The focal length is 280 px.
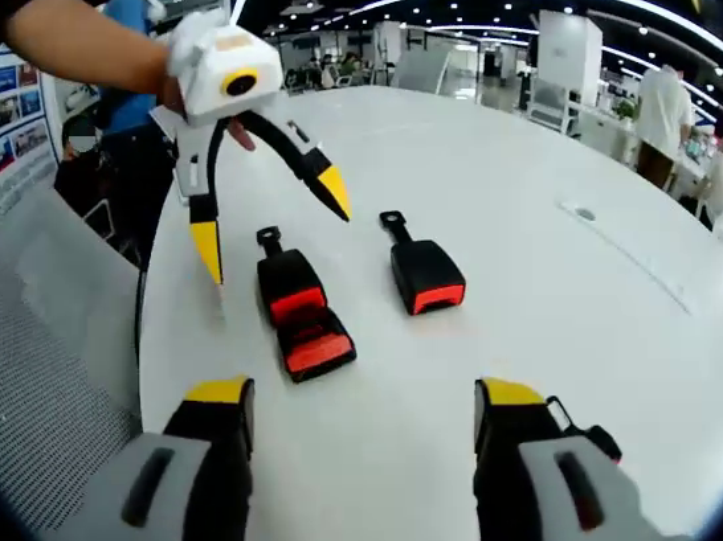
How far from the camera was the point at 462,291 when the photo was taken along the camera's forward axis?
8.61 inches

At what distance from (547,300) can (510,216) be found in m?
0.151

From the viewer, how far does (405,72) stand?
4.501 ft

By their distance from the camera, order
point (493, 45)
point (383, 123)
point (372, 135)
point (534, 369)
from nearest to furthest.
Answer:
point (534, 369) → point (372, 135) → point (383, 123) → point (493, 45)

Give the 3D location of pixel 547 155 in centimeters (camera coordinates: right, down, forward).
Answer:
(46.7, -28.0, 54.1)

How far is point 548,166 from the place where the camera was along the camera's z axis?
1.590 ft

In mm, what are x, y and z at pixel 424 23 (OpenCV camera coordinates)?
(1532, -5689, 4446)

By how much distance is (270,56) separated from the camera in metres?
0.139

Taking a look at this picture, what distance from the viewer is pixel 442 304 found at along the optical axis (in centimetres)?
22.7

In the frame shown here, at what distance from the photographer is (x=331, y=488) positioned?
0.133m

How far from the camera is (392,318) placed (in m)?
0.231

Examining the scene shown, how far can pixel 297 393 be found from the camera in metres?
0.184

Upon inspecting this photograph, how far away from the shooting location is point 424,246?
25.7cm

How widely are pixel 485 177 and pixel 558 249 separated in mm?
199

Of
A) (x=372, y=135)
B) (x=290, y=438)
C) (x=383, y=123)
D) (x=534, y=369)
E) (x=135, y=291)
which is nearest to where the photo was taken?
(x=290, y=438)

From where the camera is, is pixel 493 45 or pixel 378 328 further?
pixel 493 45

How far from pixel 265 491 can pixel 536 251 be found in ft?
1.135

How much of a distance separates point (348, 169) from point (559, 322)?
395 mm

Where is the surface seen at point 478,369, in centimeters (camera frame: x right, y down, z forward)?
(8.8, 7.5, 18.9)

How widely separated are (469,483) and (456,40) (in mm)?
7143

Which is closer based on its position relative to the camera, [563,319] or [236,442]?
[236,442]

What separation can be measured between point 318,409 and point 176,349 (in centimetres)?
14.4

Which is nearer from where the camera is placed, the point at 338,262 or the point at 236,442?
the point at 236,442
